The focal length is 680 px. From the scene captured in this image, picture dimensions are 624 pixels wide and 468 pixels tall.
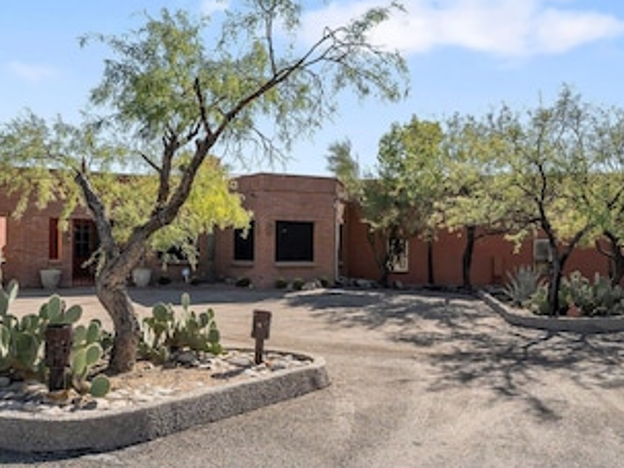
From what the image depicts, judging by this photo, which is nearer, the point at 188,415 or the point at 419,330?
the point at 188,415

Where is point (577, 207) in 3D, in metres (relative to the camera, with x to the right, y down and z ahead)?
(5.71, -0.55, 15.44)

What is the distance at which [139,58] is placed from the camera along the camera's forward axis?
7.93 m

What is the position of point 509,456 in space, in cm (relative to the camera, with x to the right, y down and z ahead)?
(166, 190, 585)

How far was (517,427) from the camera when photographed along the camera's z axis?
268 inches

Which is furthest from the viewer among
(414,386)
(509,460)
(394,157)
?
(394,157)

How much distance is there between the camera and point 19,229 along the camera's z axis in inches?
869

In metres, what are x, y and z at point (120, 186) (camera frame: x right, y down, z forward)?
(-2.75, -0.67, 9.51)

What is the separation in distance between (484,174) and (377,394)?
9.86 m

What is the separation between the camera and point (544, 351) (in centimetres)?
1181

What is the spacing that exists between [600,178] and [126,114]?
449 inches

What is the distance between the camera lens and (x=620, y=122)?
15.9 metres

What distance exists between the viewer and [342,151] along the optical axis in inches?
1061

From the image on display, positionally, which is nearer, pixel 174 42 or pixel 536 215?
pixel 174 42

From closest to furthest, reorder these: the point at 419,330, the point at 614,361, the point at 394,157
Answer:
the point at 614,361 < the point at 419,330 < the point at 394,157

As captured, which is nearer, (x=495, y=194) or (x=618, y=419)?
(x=618, y=419)

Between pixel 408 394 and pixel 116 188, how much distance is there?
4.88 meters

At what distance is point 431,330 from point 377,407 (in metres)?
6.82

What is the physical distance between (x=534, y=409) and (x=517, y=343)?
5.25 metres

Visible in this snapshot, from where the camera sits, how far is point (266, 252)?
78.2ft

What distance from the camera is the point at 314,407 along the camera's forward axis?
24.0 ft

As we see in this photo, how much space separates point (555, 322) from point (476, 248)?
470 inches

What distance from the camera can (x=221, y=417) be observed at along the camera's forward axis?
663 cm
